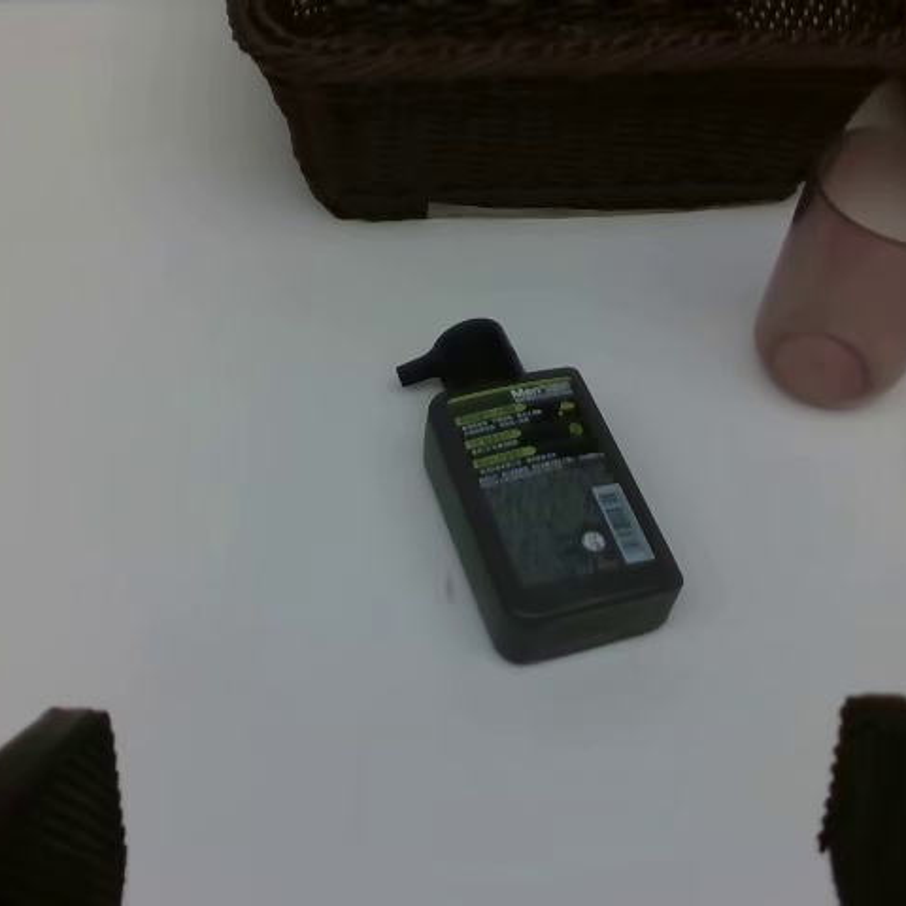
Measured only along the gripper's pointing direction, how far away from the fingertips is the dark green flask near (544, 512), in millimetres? 253
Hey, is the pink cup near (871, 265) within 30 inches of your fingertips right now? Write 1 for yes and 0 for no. 1
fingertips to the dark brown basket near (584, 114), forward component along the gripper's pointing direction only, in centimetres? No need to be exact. 40
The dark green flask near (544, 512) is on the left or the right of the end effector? right
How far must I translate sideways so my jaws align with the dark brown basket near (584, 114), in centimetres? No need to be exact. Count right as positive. 6
